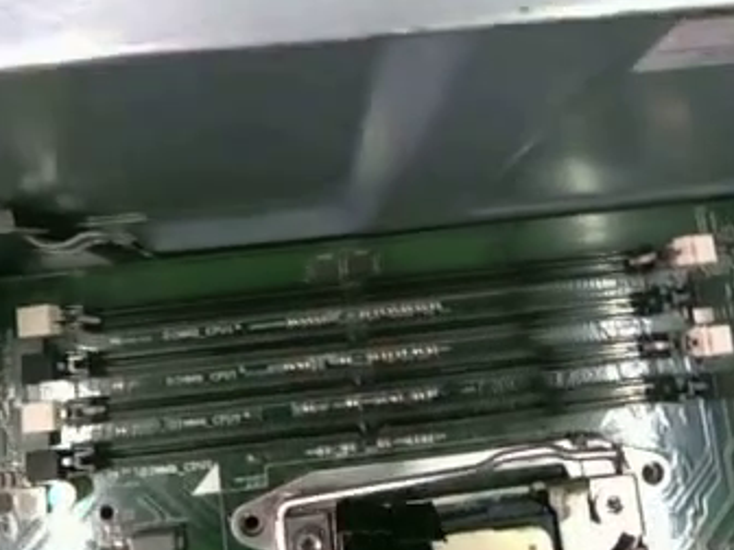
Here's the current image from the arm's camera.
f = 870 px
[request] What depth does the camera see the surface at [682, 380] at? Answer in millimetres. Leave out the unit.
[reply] 206
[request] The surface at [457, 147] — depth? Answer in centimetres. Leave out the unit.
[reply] 14.8
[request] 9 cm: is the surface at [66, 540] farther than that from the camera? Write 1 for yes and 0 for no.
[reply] 1
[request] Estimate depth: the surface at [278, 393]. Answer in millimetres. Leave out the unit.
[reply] 206
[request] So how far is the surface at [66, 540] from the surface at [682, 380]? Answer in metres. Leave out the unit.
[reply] 0.147
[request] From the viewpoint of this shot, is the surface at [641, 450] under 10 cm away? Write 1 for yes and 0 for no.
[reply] 0
